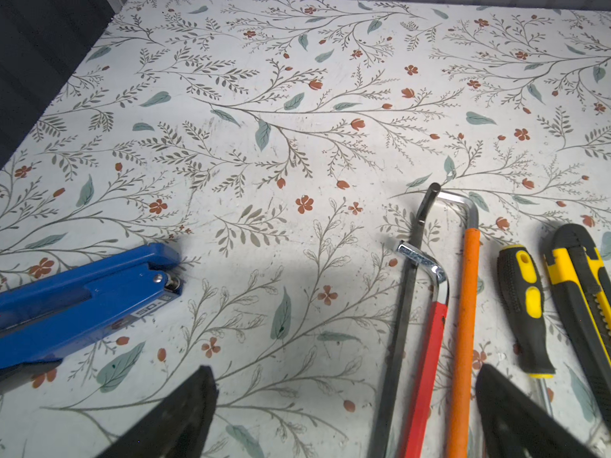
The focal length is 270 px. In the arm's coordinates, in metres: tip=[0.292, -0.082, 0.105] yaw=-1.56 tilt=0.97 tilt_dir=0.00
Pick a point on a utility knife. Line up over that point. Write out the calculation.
Utility knife: pixel (595, 320)
Where the gripper would land: (341, 384)
Offset right in the picture ~ 0.183 m
Offset up in the picture ~ 0.036 m
Picture right, in the arm's axes = (cos(yaw), sin(yaw)) = (cos(-1.56), sin(-1.56)) = (0.011, -1.000)
Picture up, in the arm's axes = (-sin(yaw), cos(yaw)) = (1.000, 0.011)
Move = offset right * picture right + offset up * picture up = 0.183 * (0.011, -1.000) + 0.036 * (1.000, 0.011) = (0.038, -0.183) m
Target = tip + move = (0.292, -0.082) + (0.038, -0.183) = (0.330, -0.265) m
Length of the move = sqrt(0.038**2 + (-0.183)**2) = 0.187 m
Lined up before moving (within 0.02 m)? 0.187 >= 0.02, so no
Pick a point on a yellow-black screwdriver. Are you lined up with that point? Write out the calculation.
Yellow-black screwdriver: pixel (524, 303)
Where the gripper would land: (341, 384)
Offset right in the picture ~ 0.126 m
Offset up in the picture ~ 0.045 m
Picture right, in the arm's axes = (cos(yaw), sin(yaw)) = (cos(-1.56), sin(-1.56)) = (0.011, -1.000)
Picture up, in the arm's axes = (-sin(yaw), cos(yaw)) = (1.000, 0.011)
Move = offset right * picture right + offset up * picture up = 0.126 * (0.011, -1.000) + 0.045 * (1.000, 0.011) = (0.046, -0.126) m
Target = tip + move = (0.292, -0.082) + (0.046, -0.126) = (0.338, -0.208) m
Length of the move = sqrt(0.046**2 + (-0.126)**2) = 0.134 m
Lined up (within 0.02 m)? 0.134 >= 0.02, so no
